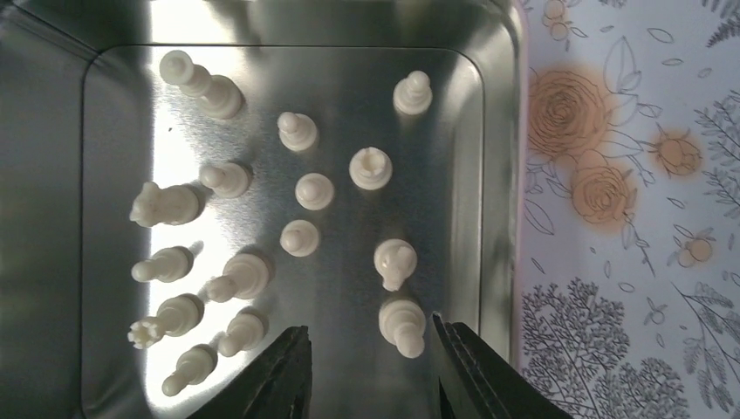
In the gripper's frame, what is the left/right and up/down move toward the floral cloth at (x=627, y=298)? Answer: right: 114 millimeters and down: 38 millimeters
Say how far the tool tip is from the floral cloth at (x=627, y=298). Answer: 139 millimeters
